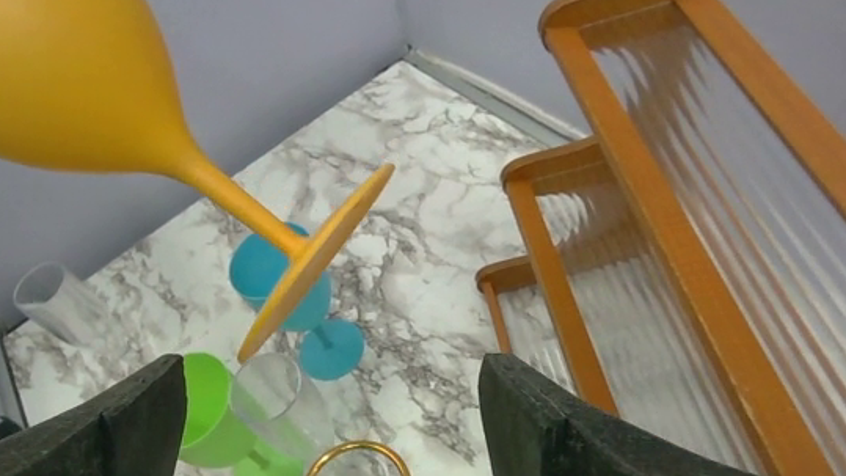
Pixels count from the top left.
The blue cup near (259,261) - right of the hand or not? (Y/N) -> N
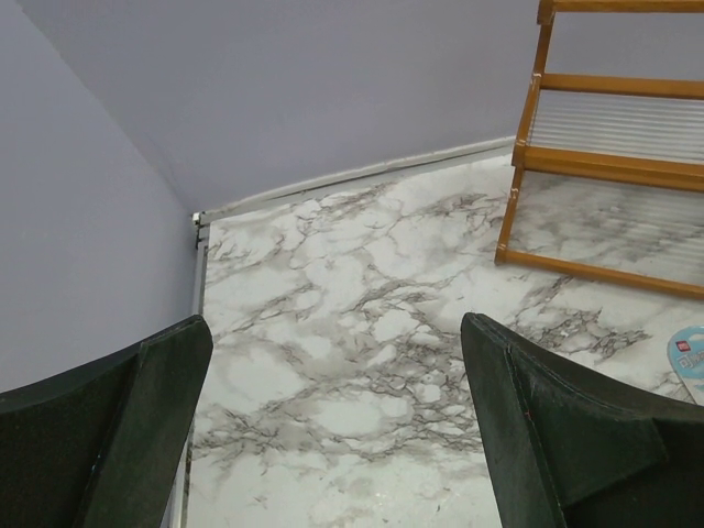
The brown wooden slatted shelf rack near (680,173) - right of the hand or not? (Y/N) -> Y
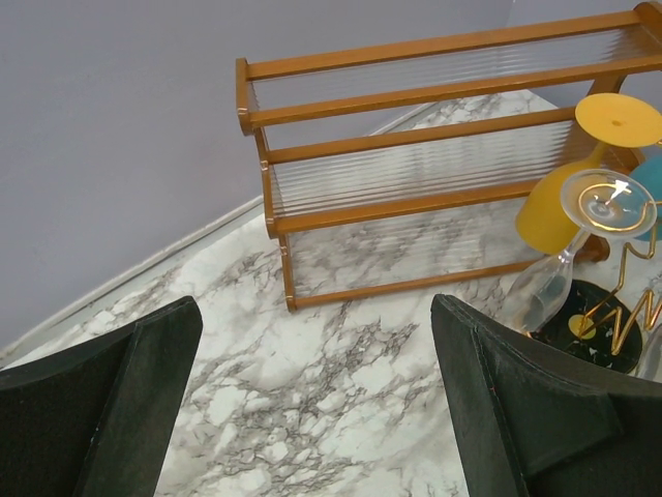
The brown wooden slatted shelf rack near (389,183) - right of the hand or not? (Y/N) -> Y
